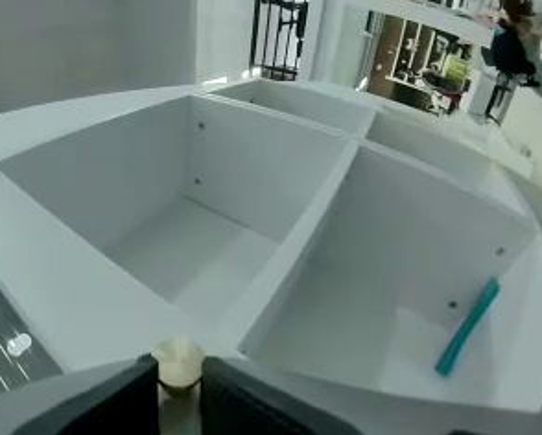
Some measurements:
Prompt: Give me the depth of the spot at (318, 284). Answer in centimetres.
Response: 53 centimetres.

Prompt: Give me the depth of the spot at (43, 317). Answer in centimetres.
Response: 11 centimetres.

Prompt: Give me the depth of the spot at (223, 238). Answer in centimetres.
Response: 57 centimetres.

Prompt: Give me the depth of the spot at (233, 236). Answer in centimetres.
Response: 58 centimetres.

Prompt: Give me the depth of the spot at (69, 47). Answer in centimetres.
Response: 308 centimetres.

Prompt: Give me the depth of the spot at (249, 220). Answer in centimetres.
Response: 61 centimetres.

